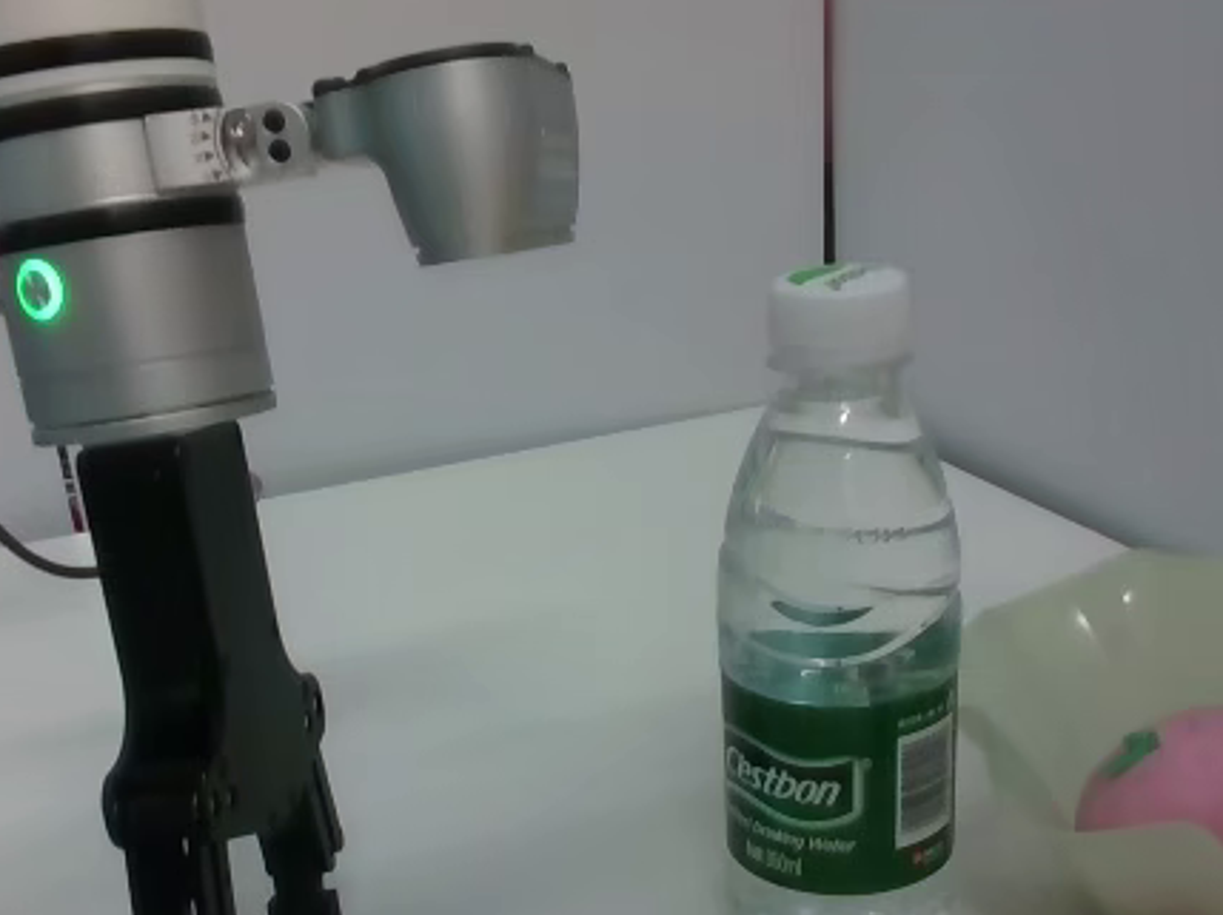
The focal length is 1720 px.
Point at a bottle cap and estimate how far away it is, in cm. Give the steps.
Pixel: (836, 314)
Endpoints: (771, 317), (907, 317)
Span in the image = 907 − 771 = 136 px
Real span ≈ 3.1 cm
Distance = focal length × real span ÷ span in the image = 1720 × 3.1 ÷ 136 = 39.2 cm
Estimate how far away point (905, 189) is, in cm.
84.0
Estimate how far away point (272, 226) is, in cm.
81.0
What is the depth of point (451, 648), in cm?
67.0
